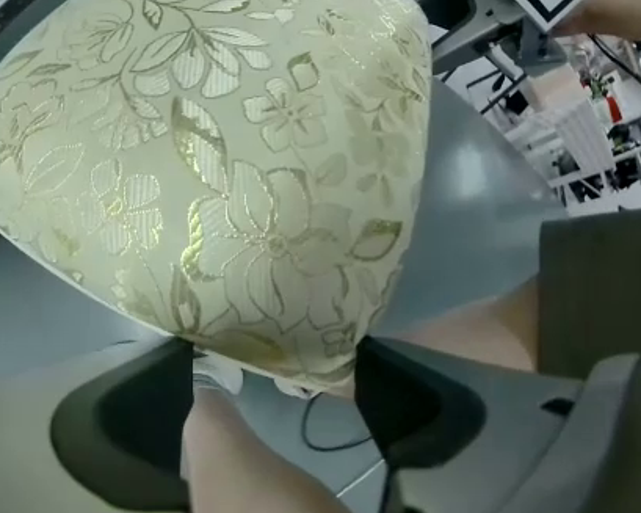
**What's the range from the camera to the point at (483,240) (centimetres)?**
81.5 centimetres

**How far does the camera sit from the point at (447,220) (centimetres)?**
73.2 centimetres

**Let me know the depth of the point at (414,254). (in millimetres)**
660 millimetres

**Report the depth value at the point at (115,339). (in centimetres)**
36.1 centimetres

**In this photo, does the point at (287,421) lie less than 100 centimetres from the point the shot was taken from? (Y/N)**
Y

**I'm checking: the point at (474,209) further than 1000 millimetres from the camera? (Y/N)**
N

